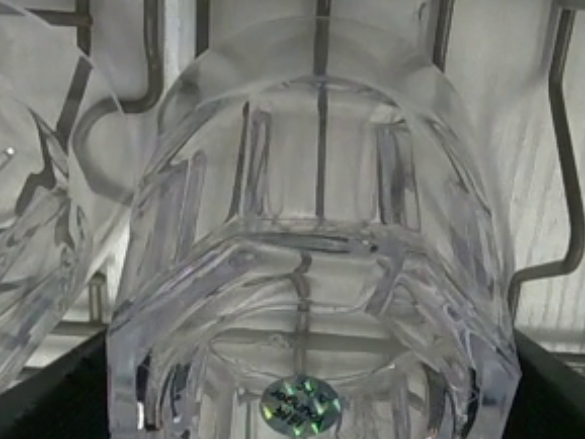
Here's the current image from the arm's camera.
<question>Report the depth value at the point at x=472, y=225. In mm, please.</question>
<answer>135</answer>
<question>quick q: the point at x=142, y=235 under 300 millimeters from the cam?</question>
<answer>yes</answer>
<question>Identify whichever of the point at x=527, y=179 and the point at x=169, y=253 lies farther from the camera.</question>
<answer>point at x=527, y=179</answer>
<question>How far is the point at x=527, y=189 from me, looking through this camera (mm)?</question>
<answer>206</answer>
